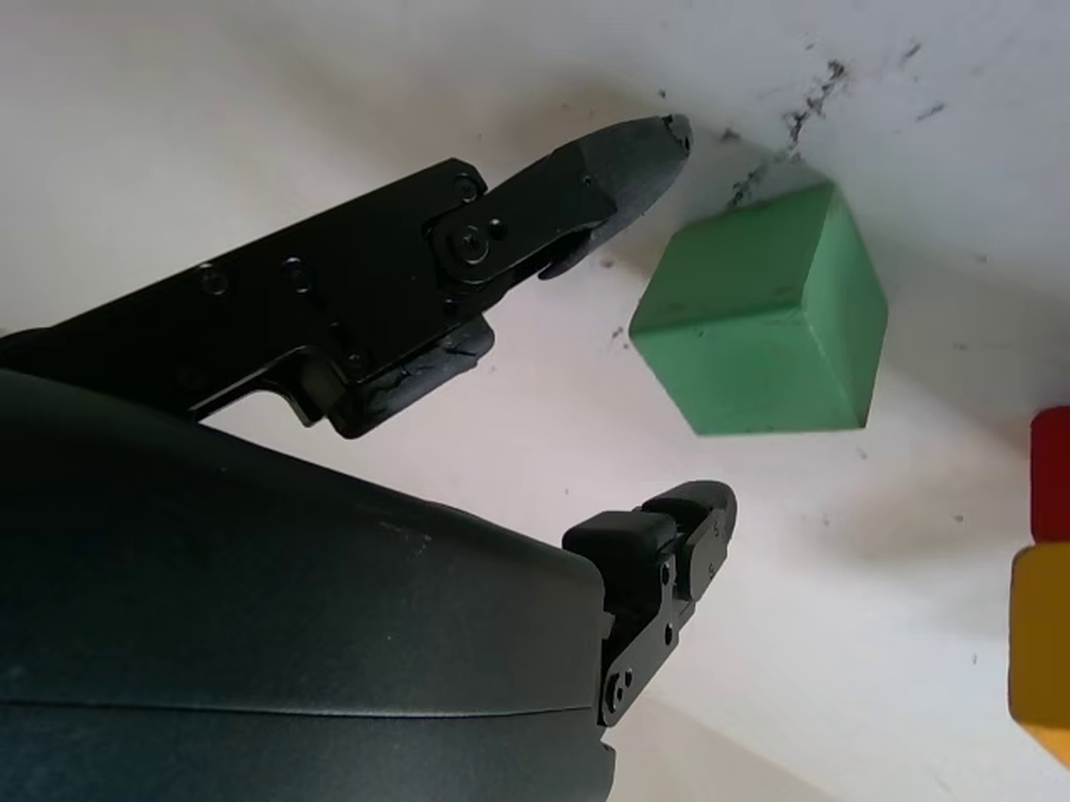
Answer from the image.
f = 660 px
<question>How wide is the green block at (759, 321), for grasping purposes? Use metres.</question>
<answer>0.069 m</answer>
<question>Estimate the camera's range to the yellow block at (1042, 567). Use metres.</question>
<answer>0.165 m</answer>
